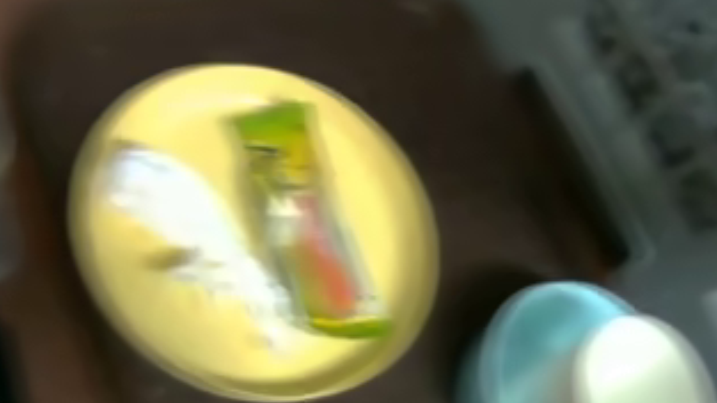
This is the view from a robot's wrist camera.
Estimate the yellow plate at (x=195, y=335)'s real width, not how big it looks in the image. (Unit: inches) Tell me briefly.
The yellow plate at (x=195, y=335) is approximately 8 in in width.

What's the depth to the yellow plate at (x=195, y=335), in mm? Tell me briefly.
The yellow plate at (x=195, y=335) sits 363 mm from the camera.

